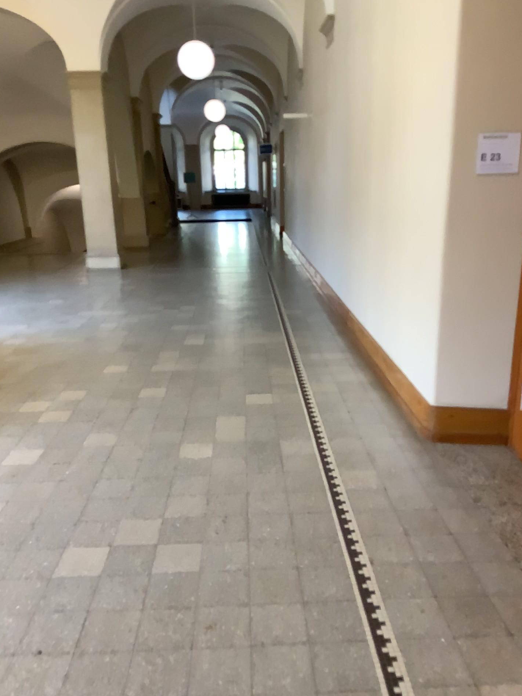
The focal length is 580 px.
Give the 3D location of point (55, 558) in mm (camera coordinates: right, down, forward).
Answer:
(-870, 891, 2462)

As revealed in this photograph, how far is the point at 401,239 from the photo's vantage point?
398cm

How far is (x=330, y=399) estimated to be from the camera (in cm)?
416

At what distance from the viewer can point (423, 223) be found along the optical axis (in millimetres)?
3427

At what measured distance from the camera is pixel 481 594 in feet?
7.26

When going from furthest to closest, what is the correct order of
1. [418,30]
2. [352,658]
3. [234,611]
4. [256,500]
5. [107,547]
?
1. [418,30]
2. [256,500]
3. [107,547]
4. [234,611]
5. [352,658]

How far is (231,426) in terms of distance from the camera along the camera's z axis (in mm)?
3765

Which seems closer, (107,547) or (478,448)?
(107,547)

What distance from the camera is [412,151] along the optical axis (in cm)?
371

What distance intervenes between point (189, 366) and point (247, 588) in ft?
9.23

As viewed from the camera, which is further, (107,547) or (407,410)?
(407,410)

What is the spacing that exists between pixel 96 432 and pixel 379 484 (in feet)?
5.90

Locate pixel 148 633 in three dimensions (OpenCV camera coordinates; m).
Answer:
(-0.40, 1.01, 2.06)

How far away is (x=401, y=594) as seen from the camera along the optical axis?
87.7 inches

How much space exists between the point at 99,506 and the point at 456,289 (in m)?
2.24

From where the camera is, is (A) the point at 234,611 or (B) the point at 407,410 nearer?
(A) the point at 234,611

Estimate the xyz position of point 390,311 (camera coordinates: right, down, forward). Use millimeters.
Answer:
(964, -274, 4310)

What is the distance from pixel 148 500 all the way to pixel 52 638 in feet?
3.01

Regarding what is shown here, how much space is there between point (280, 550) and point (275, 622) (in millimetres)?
422

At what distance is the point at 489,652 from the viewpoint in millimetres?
1944

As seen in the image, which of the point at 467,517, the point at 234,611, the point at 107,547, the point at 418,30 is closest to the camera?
the point at 234,611

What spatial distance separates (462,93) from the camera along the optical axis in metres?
2.96

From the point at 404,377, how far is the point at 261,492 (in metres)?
1.55
